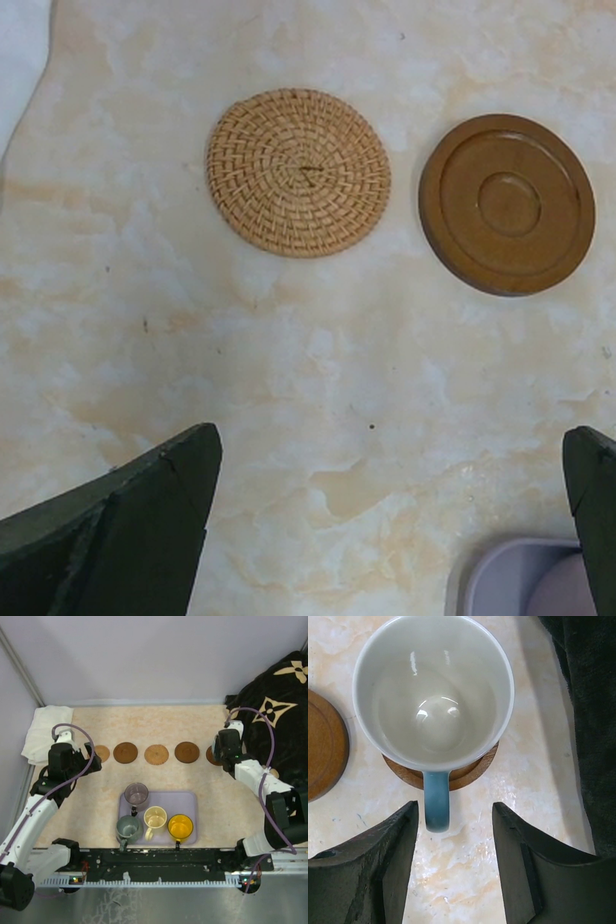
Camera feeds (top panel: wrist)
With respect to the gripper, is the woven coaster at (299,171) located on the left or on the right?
left

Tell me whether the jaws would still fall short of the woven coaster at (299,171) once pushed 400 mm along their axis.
nope

